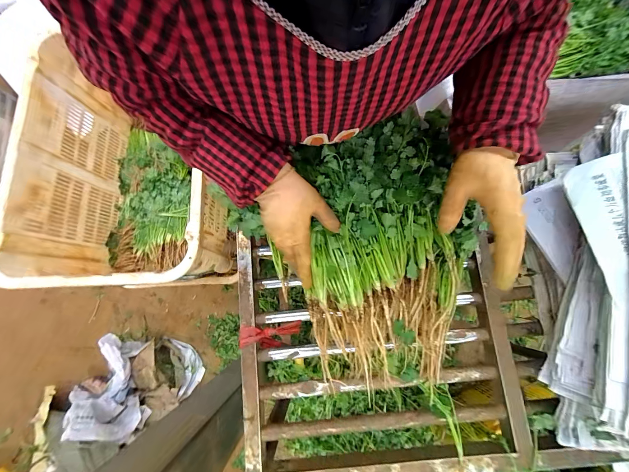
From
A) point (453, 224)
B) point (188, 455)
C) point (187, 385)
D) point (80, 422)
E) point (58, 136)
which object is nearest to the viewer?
point (453, 224)

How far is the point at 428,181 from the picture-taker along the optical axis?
0.385 meters

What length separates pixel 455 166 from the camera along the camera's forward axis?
0.299 metres

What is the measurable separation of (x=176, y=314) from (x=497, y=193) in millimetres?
1393

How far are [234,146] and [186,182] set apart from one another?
26.72 inches

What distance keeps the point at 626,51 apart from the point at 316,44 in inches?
27.62

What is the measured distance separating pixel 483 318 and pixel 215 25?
522mm

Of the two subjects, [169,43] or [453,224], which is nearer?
[169,43]

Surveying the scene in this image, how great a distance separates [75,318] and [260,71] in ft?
5.693

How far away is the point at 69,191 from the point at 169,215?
0.940 ft

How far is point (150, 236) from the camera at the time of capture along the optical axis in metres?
0.864

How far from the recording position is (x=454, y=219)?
0.302 m

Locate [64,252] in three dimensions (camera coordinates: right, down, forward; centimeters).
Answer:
(-71.5, 4.8, 77.3)

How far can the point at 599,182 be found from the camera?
0.363m

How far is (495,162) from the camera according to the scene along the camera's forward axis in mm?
286

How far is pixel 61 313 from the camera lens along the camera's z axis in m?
1.410

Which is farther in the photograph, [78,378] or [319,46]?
[78,378]

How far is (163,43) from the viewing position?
0.178 m

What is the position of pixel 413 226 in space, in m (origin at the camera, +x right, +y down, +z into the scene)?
(0.145, -0.014, 0.394)

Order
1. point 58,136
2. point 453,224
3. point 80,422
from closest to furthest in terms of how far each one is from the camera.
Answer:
point 453,224 < point 58,136 < point 80,422

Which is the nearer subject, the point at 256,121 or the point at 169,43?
the point at 169,43

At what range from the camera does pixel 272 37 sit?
190 millimetres

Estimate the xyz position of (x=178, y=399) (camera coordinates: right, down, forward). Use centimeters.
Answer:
(-57.4, 69.0, 114.0)
